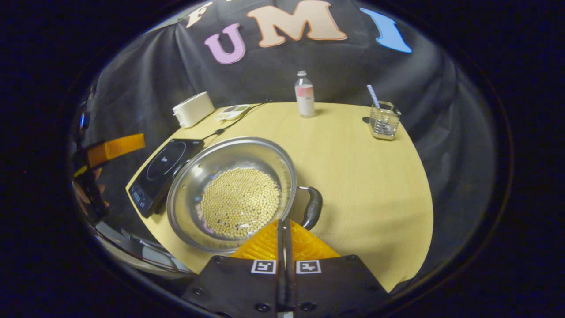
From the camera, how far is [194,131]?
58.3cm

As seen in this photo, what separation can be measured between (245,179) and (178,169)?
214 mm

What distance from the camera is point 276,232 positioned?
11.4 cm

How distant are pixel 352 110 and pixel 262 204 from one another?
0.53m

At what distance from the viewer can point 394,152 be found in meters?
0.31

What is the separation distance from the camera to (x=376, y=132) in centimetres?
34.7

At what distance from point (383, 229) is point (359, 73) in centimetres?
61.8

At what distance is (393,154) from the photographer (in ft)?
1.00

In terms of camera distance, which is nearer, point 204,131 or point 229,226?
point 229,226

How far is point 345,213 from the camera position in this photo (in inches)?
9.09

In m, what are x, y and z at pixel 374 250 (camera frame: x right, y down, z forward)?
(0.161, 0.175, 0.162)

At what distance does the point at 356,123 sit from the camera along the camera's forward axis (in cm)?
43.0

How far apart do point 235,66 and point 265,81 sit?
0.21 m

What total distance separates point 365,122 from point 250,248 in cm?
52.5

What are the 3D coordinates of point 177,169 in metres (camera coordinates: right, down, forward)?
(-0.303, 0.021, 0.322)

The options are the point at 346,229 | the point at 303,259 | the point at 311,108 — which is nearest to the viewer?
the point at 303,259

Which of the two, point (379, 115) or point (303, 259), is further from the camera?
point (379, 115)

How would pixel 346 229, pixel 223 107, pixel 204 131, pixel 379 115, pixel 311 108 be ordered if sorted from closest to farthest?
pixel 346 229 < pixel 379 115 < pixel 311 108 < pixel 204 131 < pixel 223 107

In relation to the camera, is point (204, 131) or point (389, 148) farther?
point (204, 131)

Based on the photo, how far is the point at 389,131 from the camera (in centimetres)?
32.5

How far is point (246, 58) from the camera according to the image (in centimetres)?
49.9

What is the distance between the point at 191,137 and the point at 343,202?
659mm

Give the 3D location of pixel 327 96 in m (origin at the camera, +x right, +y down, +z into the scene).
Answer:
(0.201, -0.342, 0.559)
